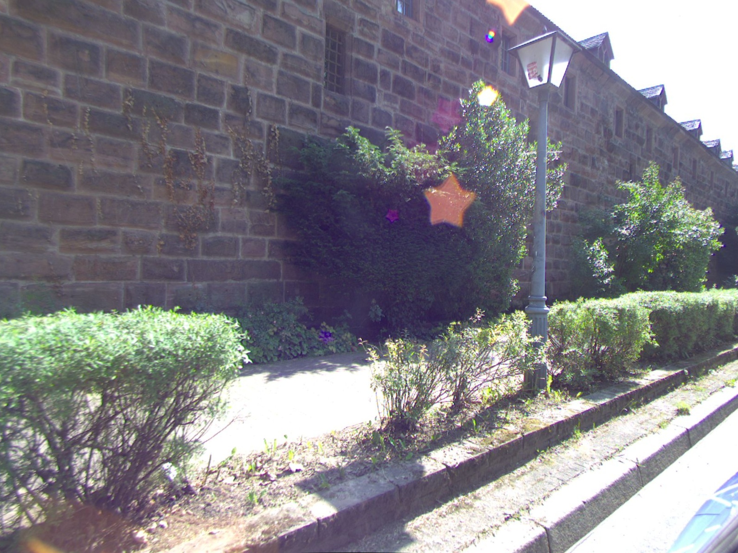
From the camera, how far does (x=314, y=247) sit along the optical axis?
794 cm

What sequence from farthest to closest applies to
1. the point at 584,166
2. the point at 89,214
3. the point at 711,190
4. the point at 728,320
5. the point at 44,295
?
the point at 711,190
the point at 584,166
the point at 728,320
the point at 89,214
the point at 44,295

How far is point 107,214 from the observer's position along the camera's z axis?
20.8 feet

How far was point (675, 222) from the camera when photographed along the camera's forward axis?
15116 millimetres

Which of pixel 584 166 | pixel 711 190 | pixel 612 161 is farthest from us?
pixel 711 190

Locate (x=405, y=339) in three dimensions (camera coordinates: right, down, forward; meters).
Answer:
(0.66, 1.11, 8.37)

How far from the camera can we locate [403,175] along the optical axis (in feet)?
24.7

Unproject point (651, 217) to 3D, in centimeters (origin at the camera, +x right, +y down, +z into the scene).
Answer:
(937, -190, 1541)

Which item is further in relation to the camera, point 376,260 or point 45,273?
point 376,260

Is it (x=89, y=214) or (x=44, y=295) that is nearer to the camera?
(x=44, y=295)

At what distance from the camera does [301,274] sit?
855 centimetres

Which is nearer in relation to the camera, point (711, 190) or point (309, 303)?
point (309, 303)

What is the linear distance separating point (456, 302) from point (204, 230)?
5217mm

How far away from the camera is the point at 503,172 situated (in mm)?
9389

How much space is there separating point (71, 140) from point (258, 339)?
3558mm

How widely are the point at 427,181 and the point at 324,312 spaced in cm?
311

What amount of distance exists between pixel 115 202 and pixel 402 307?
195 inches

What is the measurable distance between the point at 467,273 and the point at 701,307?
12.2ft

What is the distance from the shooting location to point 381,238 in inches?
316

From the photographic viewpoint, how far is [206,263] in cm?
731

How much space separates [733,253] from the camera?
30.9 meters

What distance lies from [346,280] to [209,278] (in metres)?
2.29

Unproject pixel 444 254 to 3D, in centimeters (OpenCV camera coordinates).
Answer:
(142, -40, 868)
